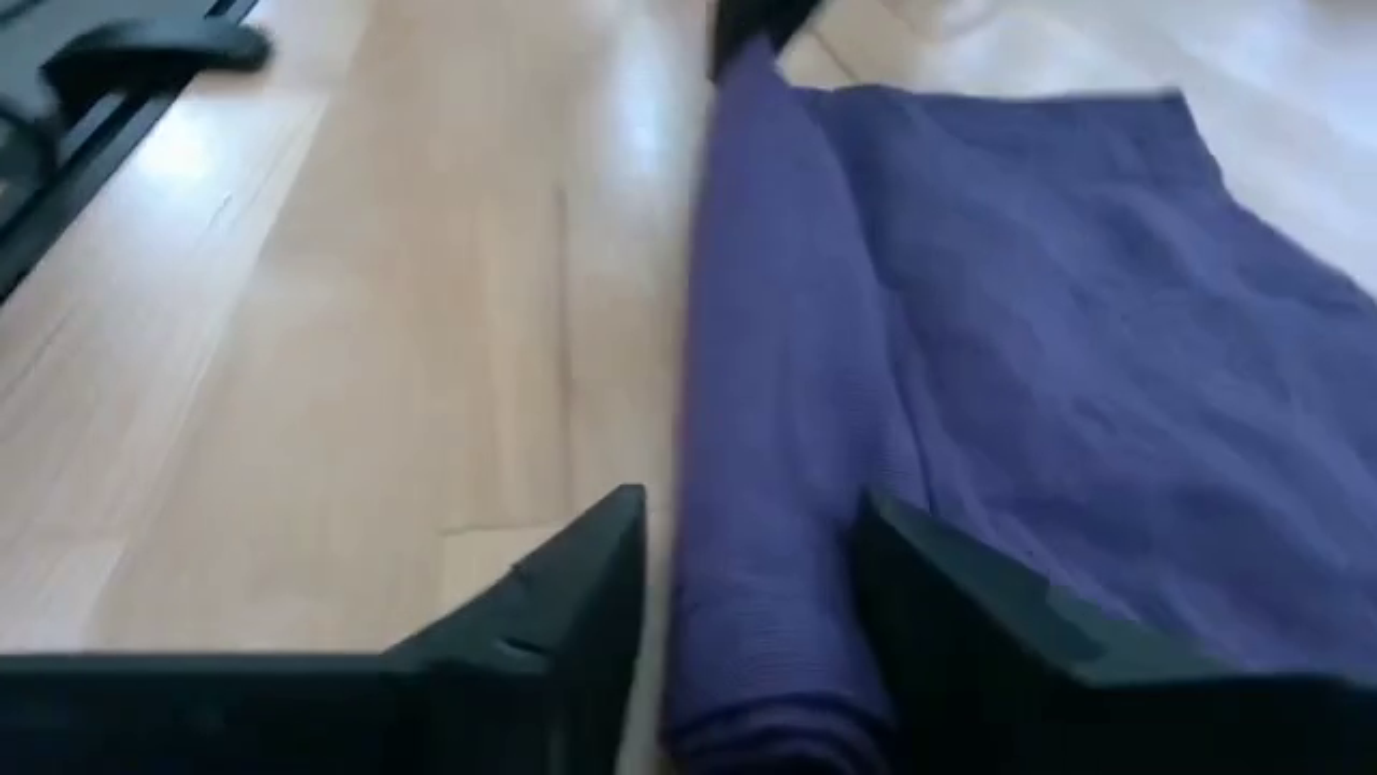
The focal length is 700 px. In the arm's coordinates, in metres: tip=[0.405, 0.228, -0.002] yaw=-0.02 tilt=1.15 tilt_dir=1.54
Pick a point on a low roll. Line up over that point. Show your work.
Low roll: at (758, 431)
Spot straight below the gripper: (758, 508)
Error right in the image ≈ 0.002 m
Error up in the image ≈ 0.016 m
Image right, in the arm's axes = (cos(yaw), sin(yaw)) = (cos(-0.02), sin(-0.02)) = (1.000, -0.020)
Image up, in the arm's axes = (-sin(yaw), cos(yaw)) = (0.020, 1.000)
Move = error right × image right + error up × image up = 0.002 × (1.000, -0.020) + 0.016 × (0.020, 1.000) = (0.002, 0.016) m
New position = tip + move = (0.405, 0.228) + (0.002, 0.016) = (0.407, 0.244) m
Length of the move = √(0.002² + 0.016²) = 0.016 m
Already lined up (within 0.02 m)? 0.016 < 0.02, so yes
